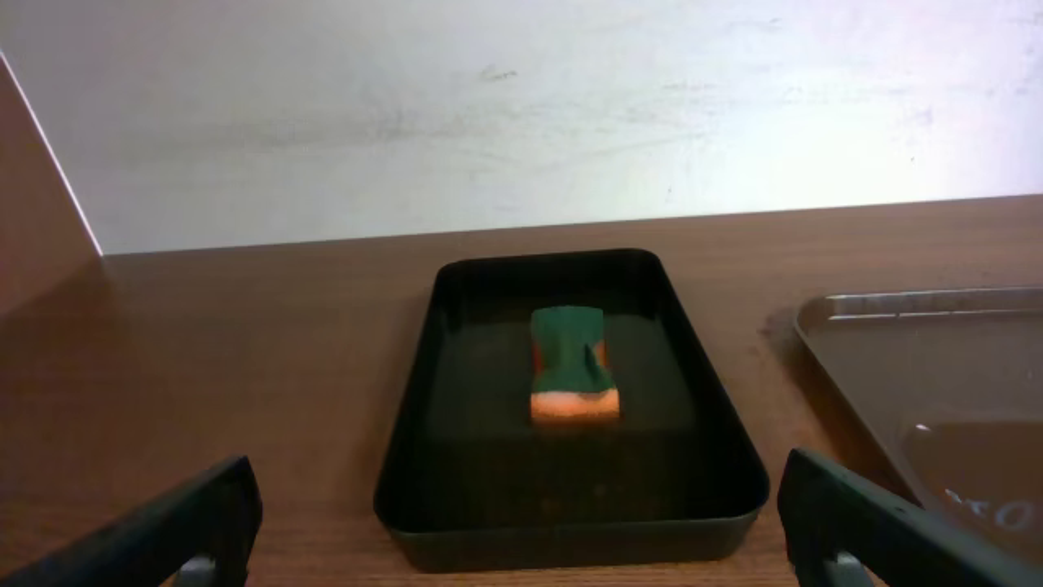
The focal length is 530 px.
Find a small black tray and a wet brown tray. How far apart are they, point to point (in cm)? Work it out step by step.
Small black tray: pixel (509, 494), depth ≈ 29.4 cm
Wet brown tray: pixel (929, 356), depth ≈ 36.9 cm
Offset in the image plane ≈ 30.2 cm
Depth offset = 36.9 - 29.4 = 7.5 cm
Total distance = sqrt(offset in the image plane^2 + depth offset^2) = sqrt(30.2^2 + 7.5^2) = 31.1 cm
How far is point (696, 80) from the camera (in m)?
0.544
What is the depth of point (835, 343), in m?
0.390
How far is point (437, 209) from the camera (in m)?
0.614
